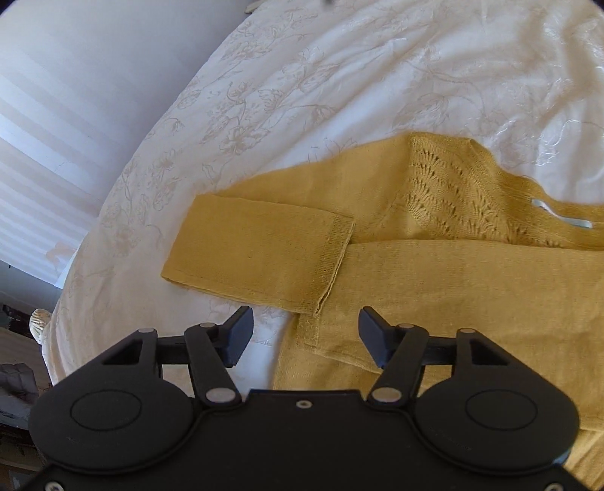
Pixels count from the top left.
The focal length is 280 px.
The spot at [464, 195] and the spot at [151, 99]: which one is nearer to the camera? The spot at [464, 195].
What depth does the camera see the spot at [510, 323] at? 128 millimeters.
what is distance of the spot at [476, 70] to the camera 199 millimeters.
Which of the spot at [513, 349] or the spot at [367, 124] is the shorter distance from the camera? The spot at [513, 349].
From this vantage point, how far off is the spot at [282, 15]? 447 millimeters.
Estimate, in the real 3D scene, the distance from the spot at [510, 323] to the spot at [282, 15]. 659 millimeters.
